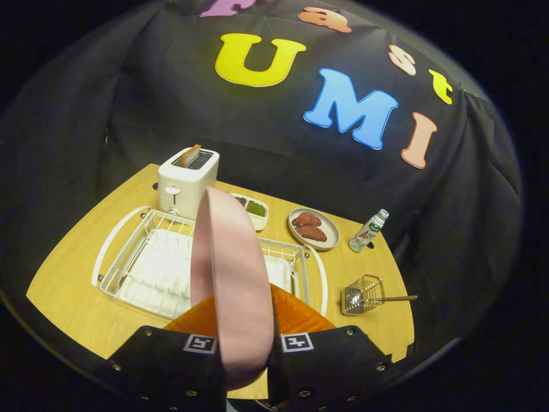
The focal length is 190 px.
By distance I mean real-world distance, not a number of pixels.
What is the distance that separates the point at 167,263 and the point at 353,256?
23.42 inches

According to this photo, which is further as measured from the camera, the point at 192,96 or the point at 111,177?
the point at 111,177

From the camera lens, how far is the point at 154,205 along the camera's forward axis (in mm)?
509

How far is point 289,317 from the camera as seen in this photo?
85mm

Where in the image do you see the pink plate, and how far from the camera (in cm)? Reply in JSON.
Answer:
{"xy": [230, 274], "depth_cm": 7.6}

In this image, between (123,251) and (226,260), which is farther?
(123,251)

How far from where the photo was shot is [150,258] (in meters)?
0.343

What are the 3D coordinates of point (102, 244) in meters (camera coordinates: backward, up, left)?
(-0.309, -0.107, 0.423)

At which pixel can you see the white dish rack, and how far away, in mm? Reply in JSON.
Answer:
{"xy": [150, 263], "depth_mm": 333}

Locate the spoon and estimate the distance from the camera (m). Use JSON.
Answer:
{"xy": [385, 299], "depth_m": 0.354}

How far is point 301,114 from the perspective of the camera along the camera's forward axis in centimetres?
64.5

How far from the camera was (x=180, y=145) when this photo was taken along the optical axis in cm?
68.6

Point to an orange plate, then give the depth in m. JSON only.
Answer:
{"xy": [295, 315], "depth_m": 0.087}

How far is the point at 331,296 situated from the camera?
1.397 ft

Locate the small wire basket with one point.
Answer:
(362, 294)

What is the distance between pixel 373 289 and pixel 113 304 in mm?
708

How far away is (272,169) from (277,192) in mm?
127

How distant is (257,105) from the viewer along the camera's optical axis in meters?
0.620

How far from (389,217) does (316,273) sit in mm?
691

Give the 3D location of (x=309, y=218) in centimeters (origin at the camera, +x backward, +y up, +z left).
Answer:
(-69.0, -5.1, -13.0)

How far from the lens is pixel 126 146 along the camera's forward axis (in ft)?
2.126

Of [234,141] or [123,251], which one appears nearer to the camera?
[123,251]

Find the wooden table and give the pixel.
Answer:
[75, 297]
